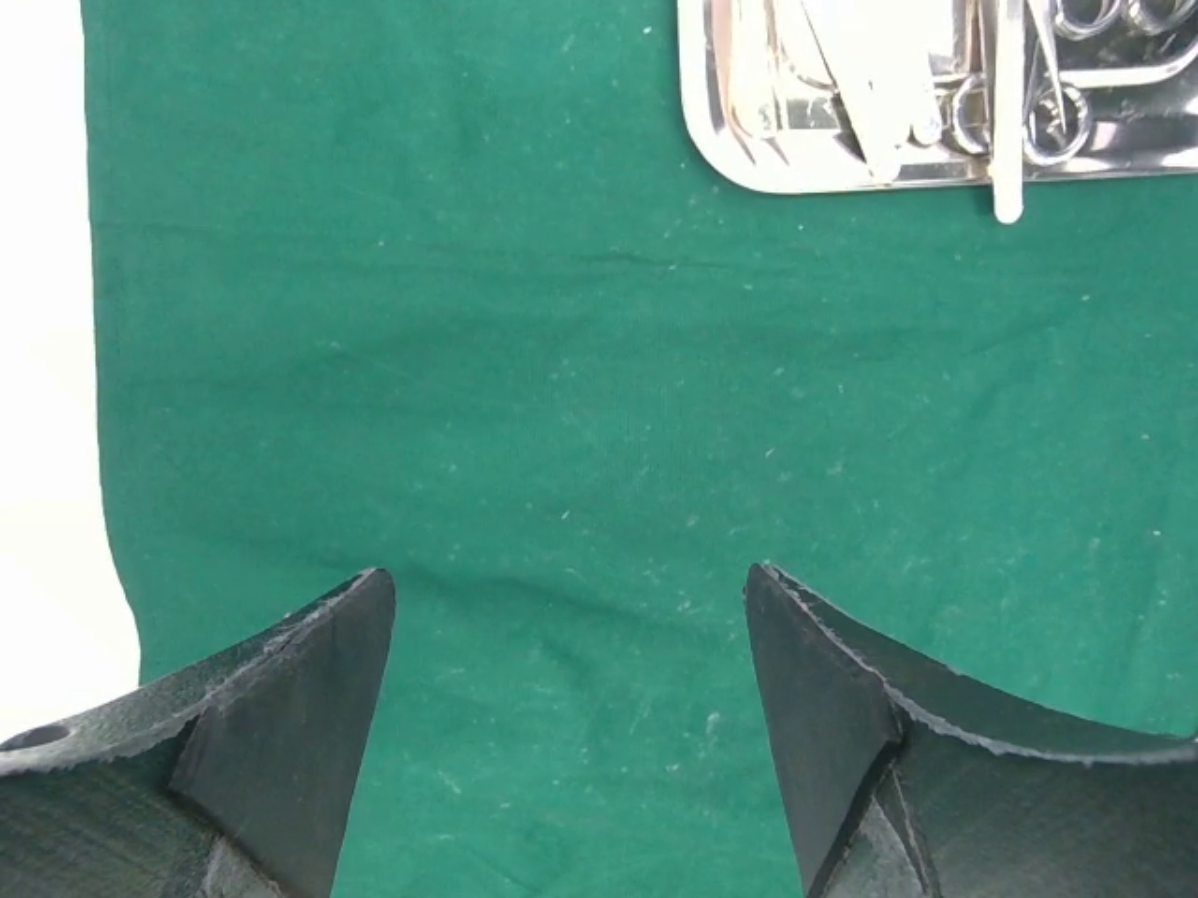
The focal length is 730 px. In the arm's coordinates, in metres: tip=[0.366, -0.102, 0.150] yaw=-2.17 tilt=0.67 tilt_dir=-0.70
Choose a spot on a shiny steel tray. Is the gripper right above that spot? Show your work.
Shiny steel tray: at (762, 103)
Where the gripper would land: (555, 457)
Offset right in the picture ≈ 0.075 m
Offset up in the picture ≈ 0.130 m
Picture right, in the arm's axes = (cos(yaw), sin(yaw)) = (cos(-2.17), sin(-2.17)) = (-0.564, -0.826)
Picture up, in the arm's axes = (-sin(yaw), cos(yaw)) = (0.826, -0.564)
Move = offset right * picture right + offset up * picture up = 0.075 * (-0.564, -0.826) + 0.130 * (0.826, -0.564) = (0.065, -0.135) m
Target = tip + move = (0.366, -0.102) + (0.065, -0.135) = (0.431, -0.237) m
Length of the move = sqrt(0.065^2 + (-0.135)^2) = 0.150 m
Lined up (within 0.02 m)? 0.150 >= 0.02, so no
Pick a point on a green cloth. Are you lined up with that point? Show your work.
Green cloth: at (446, 326)
Where the gripper would land: (555, 457)
Offset right in the picture ≈ -0.040 m
Offset up in the picture ≈ 0.049 m
Picture right, in the arm's axes = (cos(yaw), sin(yaw)) = (cos(-2.17), sin(-2.17)) = (-0.564, -0.826)
Picture up, in the arm's axes = (-sin(yaw), cos(yaw)) = (0.826, -0.564)
Move = offset right * picture right + offset up * picture up = -0.040 * (-0.564, -0.826) + 0.049 * (0.826, -0.564) = (0.063, 0.005) m
Target = tip + move = (0.366, -0.102) + (0.063, 0.005) = (0.429, -0.097) m
Length of the move = sqrt(0.063^2 + 0.005^2) = 0.063 m
Lined up (within 0.02 m)? 0.063 >= 0.02, so no
